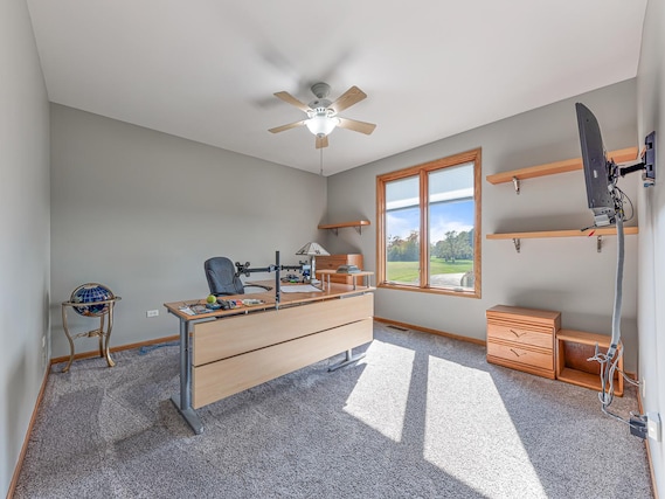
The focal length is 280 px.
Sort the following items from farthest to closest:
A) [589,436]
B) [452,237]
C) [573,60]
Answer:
[452,237]
[573,60]
[589,436]

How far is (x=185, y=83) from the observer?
268cm

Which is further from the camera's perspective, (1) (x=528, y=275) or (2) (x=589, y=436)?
(1) (x=528, y=275)

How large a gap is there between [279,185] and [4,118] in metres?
3.89

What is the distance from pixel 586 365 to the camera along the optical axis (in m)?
3.03

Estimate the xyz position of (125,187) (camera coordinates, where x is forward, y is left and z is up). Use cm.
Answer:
(348, 265, 79)

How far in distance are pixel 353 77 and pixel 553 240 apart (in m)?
2.77

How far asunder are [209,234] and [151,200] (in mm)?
893

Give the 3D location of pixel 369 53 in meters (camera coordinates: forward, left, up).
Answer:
(2.35, -0.30, 1.62)

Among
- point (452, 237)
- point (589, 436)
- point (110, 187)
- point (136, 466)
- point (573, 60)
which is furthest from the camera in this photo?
point (452, 237)

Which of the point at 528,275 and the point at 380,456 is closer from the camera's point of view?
the point at 380,456

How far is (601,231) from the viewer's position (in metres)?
2.89

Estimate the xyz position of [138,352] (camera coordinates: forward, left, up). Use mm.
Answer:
(3379, 2408, -1267)

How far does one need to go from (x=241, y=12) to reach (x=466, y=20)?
5.20 ft

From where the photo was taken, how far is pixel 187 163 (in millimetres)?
4008

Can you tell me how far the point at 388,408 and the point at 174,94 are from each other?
3610 mm

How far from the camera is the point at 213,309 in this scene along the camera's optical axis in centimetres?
212

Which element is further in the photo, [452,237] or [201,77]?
[452,237]

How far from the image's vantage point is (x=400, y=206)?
4879mm

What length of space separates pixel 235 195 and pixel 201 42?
101 inches

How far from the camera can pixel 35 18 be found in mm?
1904

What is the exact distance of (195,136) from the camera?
3.89 m

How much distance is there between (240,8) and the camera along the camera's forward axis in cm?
190
